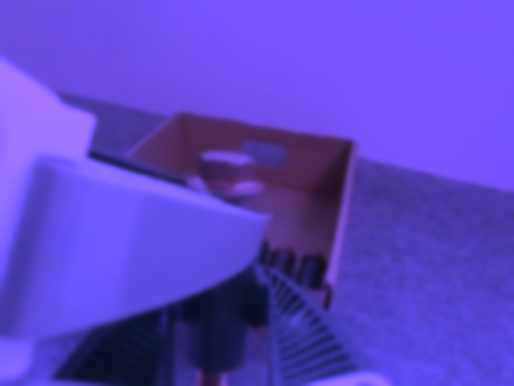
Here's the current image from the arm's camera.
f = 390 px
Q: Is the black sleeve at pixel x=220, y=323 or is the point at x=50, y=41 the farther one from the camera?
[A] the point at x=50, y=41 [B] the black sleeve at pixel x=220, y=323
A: [A] the point at x=50, y=41
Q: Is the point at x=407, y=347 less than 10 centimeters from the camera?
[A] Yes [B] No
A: [B] No
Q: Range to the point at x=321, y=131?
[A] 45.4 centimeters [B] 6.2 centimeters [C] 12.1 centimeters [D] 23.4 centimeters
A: [A] 45.4 centimeters
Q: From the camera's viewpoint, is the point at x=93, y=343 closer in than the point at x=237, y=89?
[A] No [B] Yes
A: [B] Yes
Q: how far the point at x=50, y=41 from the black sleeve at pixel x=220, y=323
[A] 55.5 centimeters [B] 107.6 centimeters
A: [A] 55.5 centimeters
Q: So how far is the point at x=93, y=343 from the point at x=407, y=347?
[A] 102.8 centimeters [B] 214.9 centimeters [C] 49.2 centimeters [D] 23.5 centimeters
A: [D] 23.5 centimeters
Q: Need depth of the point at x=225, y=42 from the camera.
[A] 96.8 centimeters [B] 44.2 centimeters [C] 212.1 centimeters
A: [B] 44.2 centimeters
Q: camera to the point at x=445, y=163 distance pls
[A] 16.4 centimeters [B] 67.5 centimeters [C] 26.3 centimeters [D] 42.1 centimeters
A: [D] 42.1 centimeters
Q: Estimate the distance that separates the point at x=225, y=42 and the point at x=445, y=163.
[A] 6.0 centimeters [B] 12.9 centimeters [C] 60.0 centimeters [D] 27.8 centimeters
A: [D] 27.8 centimeters
